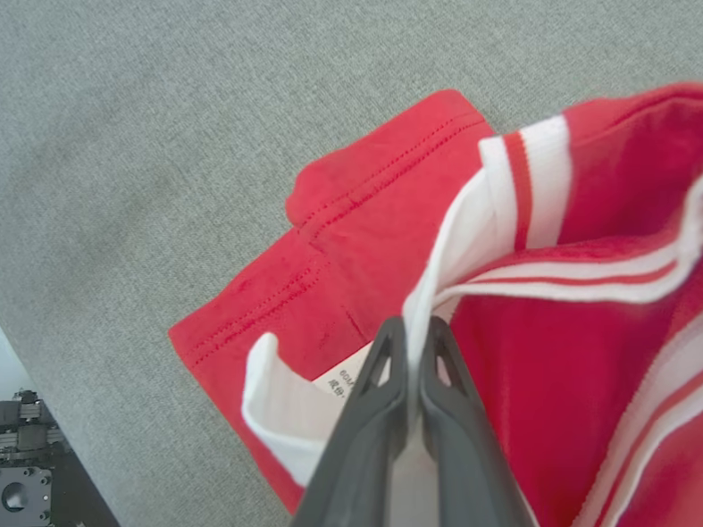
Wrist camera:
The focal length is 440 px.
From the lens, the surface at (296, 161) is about 19.7 centimetres away.
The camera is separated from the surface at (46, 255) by 22.1 centimetres.
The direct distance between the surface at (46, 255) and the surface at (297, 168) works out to 12.2 centimetres.
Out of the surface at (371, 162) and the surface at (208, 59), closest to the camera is the surface at (371, 162).
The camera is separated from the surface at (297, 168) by 19.6 centimetres.
